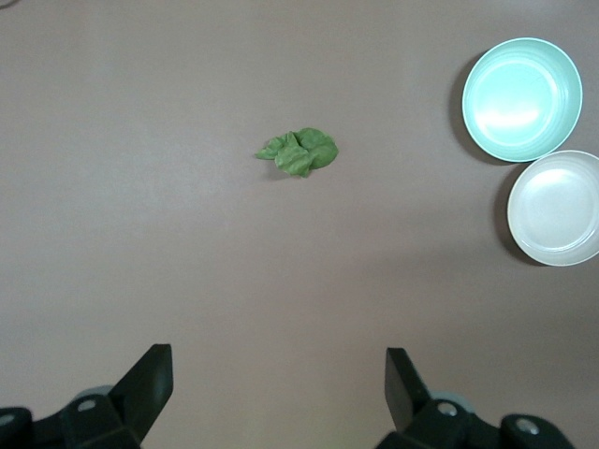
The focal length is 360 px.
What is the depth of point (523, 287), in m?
0.65
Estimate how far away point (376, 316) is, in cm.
65.6
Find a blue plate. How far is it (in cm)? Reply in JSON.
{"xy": [522, 89], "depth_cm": 61.0}
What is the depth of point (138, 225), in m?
0.64
